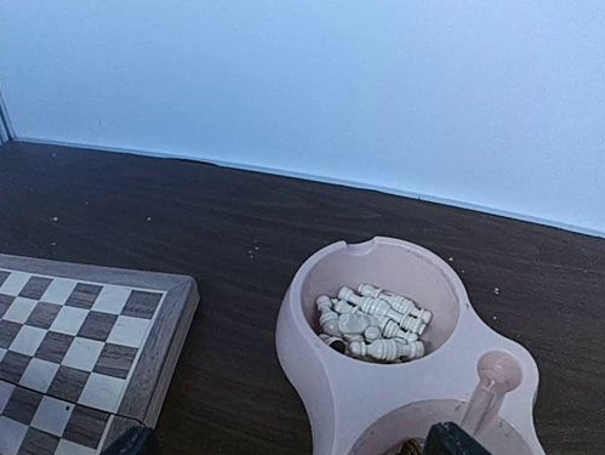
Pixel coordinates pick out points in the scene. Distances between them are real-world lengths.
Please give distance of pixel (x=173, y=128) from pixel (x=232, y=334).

Roughly 37.2cm in a straight line.

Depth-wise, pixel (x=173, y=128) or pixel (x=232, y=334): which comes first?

Pixel (x=232, y=334) is nearer.

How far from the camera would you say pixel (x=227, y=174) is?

About 54.0cm.

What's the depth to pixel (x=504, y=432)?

Roughly 21.4cm.

